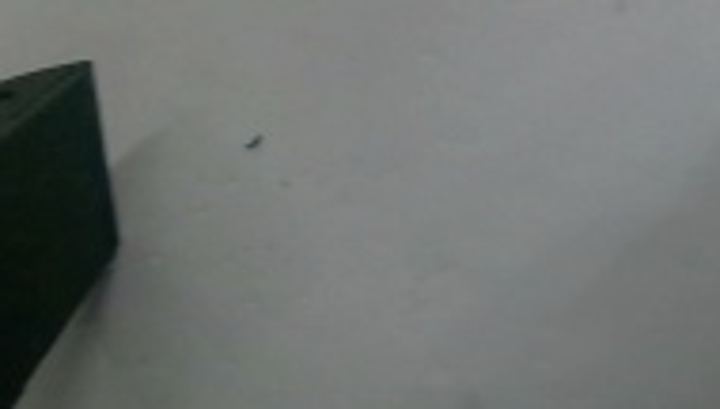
Guess how far the point at (661, 206) is from the lens. Give it in cm. Just the number.
Answer:
9.7
Depth of the point at (399, 236) from the viewer (cm)? Just the number.
Answer:
9.9
What's the depth to the point at (612, 350) (cm)? Just the number.
Answer:
9.3
If I'm looking through this camera, how far away is the point at (286, 111) (cm)? Just the number.
Answer:
10.5
What distance separates the point at (646, 365) from the camera (cm)? Just the number.
Answer:
9.2
i need the depth for the point at (615, 210)
Give it in cm. Just the number.
Answer:
9.8
Give an estimate of the distance between the point at (615, 210) and the point at (354, 88). Give it in cm. Just the number.
Answer:
3.6
Say the depth of the point at (354, 88). Give it in cm. Just the number.
Answer:
10.5
